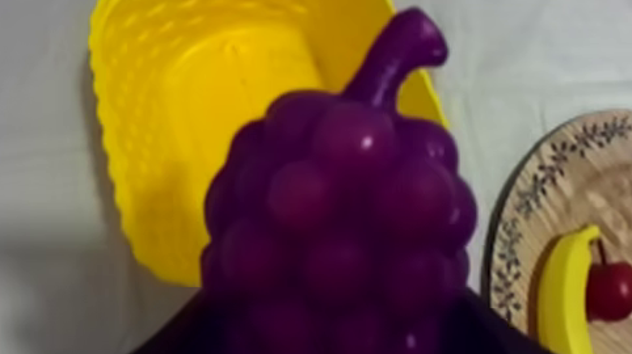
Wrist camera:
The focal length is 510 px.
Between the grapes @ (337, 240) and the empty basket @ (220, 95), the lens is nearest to the grapes.
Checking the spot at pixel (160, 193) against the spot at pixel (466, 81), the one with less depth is the spot at pixel (160, 193).
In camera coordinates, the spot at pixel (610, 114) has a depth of 411 mm.
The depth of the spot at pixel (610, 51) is 444 mm.
